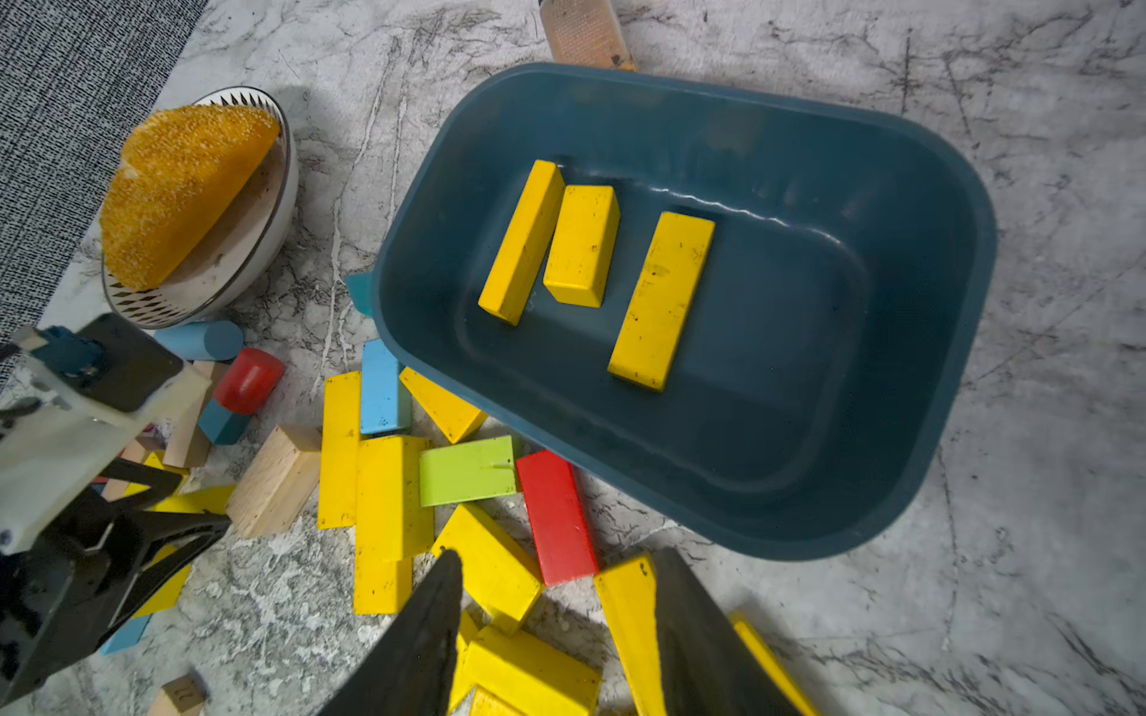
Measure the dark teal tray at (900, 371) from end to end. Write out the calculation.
Actual span ≈ 24.5 cm
Edges: (419, 169), (956, 392)
Span in pixels = sqrt((956 - 419)^2 + (392 - 169)^2) = 581 px
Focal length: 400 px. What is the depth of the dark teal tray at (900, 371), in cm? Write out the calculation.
Depth = focal length * actual span / span in pixels = 400 * 24.5 / 581 = 16.9 cm
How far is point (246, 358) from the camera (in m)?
0.29
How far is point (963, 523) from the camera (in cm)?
17.0
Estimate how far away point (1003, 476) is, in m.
0.17
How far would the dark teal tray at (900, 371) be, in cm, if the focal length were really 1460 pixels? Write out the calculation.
Depth = focal length * actual span / span in pixels = 1460 * 24.5 / 581 = 61.6 cm
